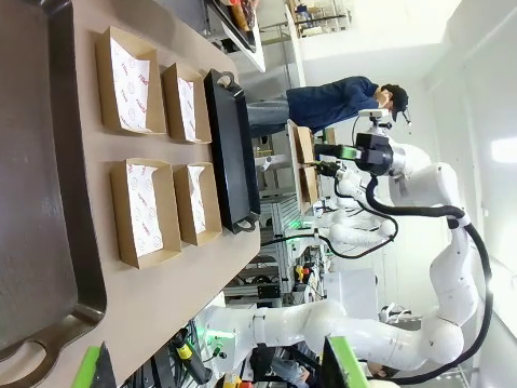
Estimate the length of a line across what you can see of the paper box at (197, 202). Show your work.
True span ≈ 15.0 cm
Endpoints: (192, 164), (203, 243)
Span in the image = √((203 − 192)² + (243 − 164)²) = 80 px
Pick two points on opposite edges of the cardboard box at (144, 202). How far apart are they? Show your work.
True span ≈ 15.4 cm
Endpoints: (140, 159), (152, 265)
Span in the image = √((152 − 140)² + (265 − 159)²) = 107 px
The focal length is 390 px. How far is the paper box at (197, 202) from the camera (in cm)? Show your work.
Depth = focal length × true span / span in the image = 390 × 15.0 / 80 = 73.1 cm
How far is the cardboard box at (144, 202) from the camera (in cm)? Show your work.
Depth = focal length × true span / span in the image = 390 × 15.4 / 107 = 56.1 cm
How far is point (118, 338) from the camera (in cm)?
47.0
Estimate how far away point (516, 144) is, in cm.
240.7
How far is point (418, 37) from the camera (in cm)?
364.1
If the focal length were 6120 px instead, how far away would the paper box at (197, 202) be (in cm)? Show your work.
Depth = focal length × true span / span in the image = 6120 × 15.0 / 80 = 1147.5 cm
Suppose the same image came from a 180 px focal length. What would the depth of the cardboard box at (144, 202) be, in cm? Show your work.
Depth = focal length × true span / span in the image = 180 × 15.4 / 107 = 25.9 cm
